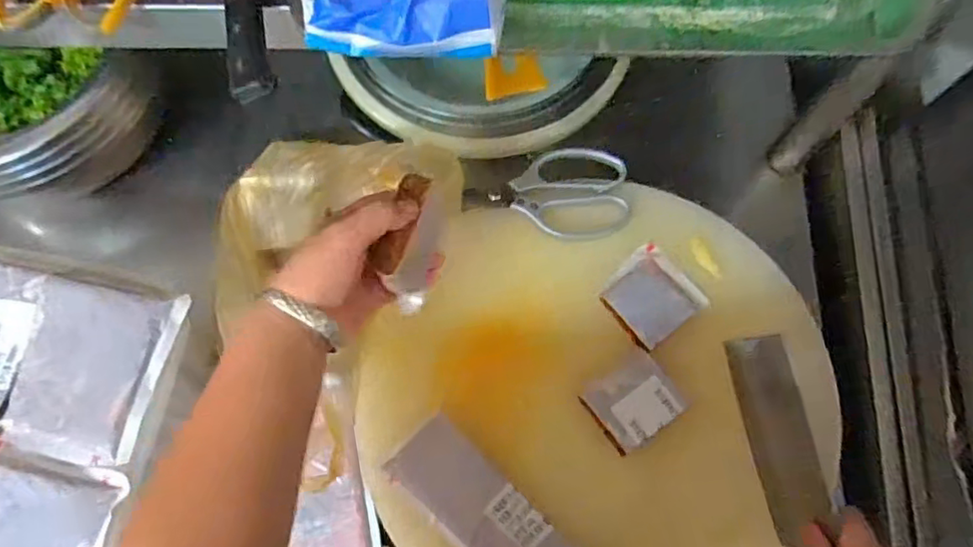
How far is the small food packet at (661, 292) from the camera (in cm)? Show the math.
Endpoints: (625, 264), (680, 330)
Physical span ~ 7.6 cm
Span in the image = sqrt((680 - 625)**2 + (330 - 264)**2) = 86 px
Focal length ~ 600 px
Distance from the camera = focal length * physical span / span in the image = 600 * 7.6 / 86 = 53.0 cm
